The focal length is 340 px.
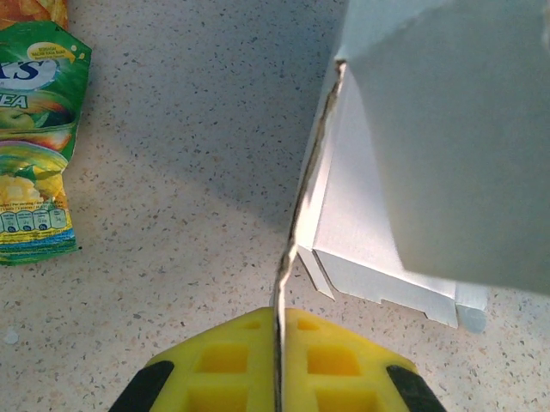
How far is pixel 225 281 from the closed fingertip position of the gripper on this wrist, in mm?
141

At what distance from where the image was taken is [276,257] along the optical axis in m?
0.24

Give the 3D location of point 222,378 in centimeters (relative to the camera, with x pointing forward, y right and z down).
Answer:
(5.8, -0.9, 3.1)

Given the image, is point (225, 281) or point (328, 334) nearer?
point (328, 334)

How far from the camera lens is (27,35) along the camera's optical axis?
23.1 centimetres

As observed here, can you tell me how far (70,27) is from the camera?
0.899ft

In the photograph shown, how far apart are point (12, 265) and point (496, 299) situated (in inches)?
13.22

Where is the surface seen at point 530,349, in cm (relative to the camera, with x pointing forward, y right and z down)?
(24.3, 18.8, 10.6)

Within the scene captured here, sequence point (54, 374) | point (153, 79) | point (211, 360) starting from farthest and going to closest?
point (153, 79) > point (54, 374) > point (211, 360)

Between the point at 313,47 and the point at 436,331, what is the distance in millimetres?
256

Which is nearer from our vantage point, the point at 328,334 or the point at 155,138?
the point at 328,334

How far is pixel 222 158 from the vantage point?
256mm

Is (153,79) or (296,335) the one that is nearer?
(296,335)

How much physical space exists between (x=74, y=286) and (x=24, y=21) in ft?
0.62

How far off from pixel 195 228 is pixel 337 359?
18.1 cm

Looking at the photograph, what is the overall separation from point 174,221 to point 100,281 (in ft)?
0.20

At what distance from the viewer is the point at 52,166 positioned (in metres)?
0.20

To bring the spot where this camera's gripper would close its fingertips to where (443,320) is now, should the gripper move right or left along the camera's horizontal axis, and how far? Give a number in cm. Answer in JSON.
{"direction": "right", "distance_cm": 12.1}

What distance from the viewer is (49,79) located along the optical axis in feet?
0.73

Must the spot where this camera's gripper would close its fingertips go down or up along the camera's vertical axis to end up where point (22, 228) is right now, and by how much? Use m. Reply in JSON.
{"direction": "up", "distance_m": 0.021}

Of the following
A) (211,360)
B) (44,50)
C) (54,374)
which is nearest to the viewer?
(211,360)

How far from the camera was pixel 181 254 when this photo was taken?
0.23 metres

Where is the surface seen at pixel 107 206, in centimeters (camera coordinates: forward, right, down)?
(23.3, -11.7, 0.1)

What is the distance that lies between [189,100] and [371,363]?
9.85 inches

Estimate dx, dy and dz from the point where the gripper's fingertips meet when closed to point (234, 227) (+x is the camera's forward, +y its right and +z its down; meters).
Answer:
(0.148, -0.031, -0.019)

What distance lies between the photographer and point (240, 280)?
0.756 feet

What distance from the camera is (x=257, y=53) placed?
291 mm
